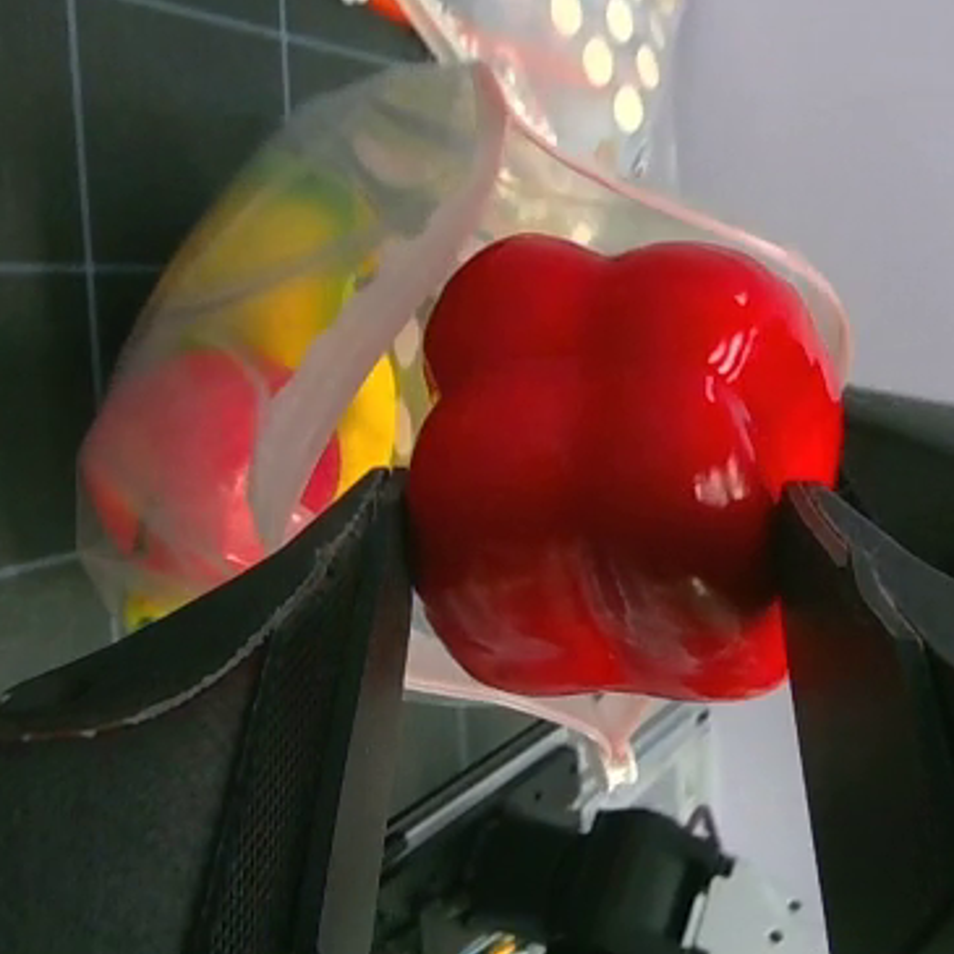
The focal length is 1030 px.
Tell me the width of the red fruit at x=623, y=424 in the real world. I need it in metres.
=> Around 0.060 m.
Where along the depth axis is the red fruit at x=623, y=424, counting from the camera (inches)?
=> Around 5.1 in.
